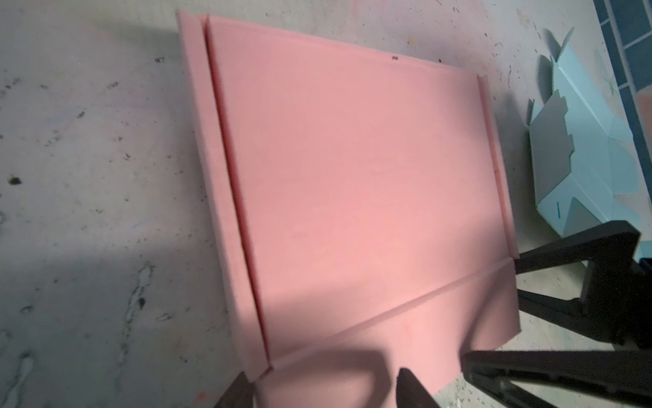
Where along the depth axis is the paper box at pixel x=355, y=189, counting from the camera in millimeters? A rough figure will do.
106 millimeters
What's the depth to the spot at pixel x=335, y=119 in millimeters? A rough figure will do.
108 millimeters
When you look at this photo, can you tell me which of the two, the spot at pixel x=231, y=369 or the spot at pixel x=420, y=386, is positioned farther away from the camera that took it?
The spot at pixel x=231, y=369
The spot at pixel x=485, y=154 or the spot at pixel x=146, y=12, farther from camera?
The spot at pixel x=485, y=154
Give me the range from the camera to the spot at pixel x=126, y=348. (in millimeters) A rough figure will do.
90 millimeters
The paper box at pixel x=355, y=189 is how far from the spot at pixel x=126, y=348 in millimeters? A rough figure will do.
104 millimeters
